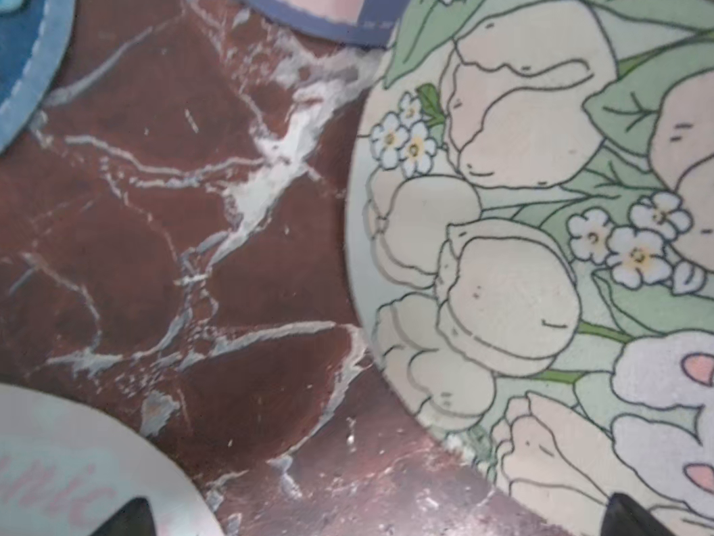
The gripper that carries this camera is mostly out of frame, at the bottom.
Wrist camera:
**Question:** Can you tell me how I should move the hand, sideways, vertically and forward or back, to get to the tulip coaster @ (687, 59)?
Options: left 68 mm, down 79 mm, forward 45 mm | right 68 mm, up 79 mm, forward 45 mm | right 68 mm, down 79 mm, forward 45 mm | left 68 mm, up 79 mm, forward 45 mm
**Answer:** right 68 mm, up 79 mm, forward 45 mm

